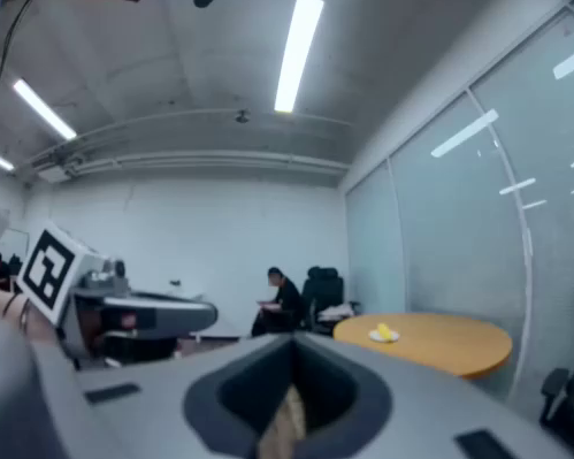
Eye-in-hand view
Depth to the corn cob near (385, 333), please.
roughly 0.69m

What's the spatial distance between the corn cob near (385, 333) and the spot at pixel (362, 242)?
roughly 1.71m

How far is the spot at pixel (362, 242) from where the picture was taken?
roughly 2.27m

Please determine whether the spot at pixel (326, 182) is closer to the camera than the spot at pixel (445, 285).
no

Compute the depth of the spot at pixel (234, 114) in camera coordinates.
roughly 2.48m

What's the z-distance of the spot at pixel (365, 131) from the camera?
roughly 2.23m

Tell me how far it is between the spot at pixel (326, 182) and the spot at pixel (397, 130).
roughly 1.63m

